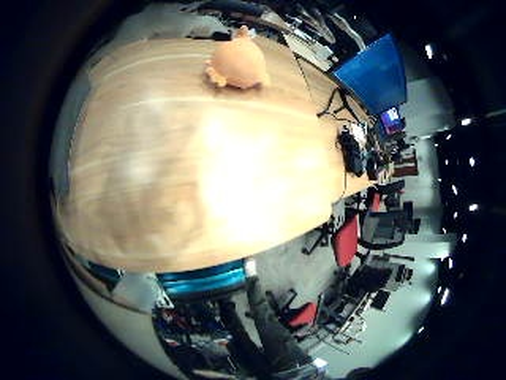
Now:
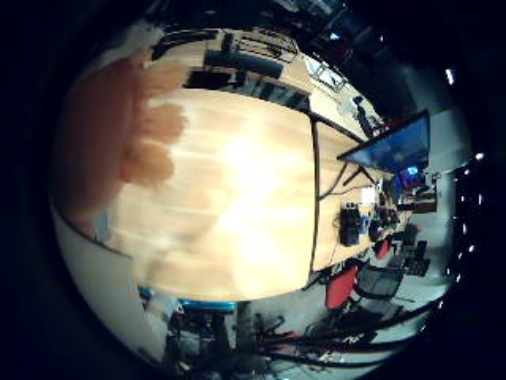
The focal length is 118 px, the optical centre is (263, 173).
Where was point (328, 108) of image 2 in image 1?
[305, 52]
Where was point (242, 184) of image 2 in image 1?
hidden
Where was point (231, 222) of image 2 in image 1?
[224, 111]
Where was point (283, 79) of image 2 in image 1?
[263, 20]
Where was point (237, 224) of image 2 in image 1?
[233, 114]
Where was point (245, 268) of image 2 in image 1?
[254, 185]
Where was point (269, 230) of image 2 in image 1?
[276, 127]
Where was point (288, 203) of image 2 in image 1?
[290, 103]
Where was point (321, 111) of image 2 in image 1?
[300, 52]
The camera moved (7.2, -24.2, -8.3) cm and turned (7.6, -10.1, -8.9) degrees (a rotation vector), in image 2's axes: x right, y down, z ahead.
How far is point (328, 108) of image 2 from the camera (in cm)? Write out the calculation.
In image 1: (305, 52)
Lens distortion: too large to triangulate
Depth ≈ 62.8 cm
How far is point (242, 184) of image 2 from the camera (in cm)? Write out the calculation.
In image 1: hidden, so can't triangulate
Depth ≈ 35.2 cm
